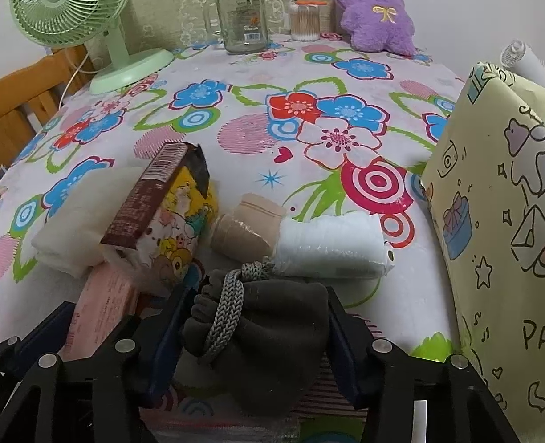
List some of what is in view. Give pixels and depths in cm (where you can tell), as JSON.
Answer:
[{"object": "beige roll", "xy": [247, 221], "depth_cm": 13.8}, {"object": "dark grey drawstring pouch", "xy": [269, 337], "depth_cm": 8.5}, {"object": "cartoon-print tissue pack", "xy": [167, 221], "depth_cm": 12.0}, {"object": "grey-white braided cord", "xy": [229, 310]}, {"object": "yellow paper bag", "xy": [523, 230]}]

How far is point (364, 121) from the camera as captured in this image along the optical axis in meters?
0.23

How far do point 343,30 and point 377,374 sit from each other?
59.2 cm

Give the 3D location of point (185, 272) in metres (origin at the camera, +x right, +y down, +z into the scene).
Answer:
(-0.046, 0.027, 0.141)

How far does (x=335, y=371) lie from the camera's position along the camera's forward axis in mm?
83

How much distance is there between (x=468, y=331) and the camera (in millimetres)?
95

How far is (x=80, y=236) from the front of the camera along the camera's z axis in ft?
0.45

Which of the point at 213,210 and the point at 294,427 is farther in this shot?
the point at 213,210

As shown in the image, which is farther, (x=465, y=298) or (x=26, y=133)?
(x=26, y=133)

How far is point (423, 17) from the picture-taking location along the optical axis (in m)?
0.42

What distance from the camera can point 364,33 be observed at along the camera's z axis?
13.90 inches

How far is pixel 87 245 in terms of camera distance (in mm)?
137

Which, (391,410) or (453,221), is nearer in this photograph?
(391,410)

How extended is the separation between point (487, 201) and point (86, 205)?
0.728ft

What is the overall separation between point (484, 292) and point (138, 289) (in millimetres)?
166

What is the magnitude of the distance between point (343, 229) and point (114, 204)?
141 mm

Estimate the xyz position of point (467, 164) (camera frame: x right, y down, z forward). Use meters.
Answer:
(0.091, -0.026, 0.102)

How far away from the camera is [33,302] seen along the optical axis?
13.5 centimetres
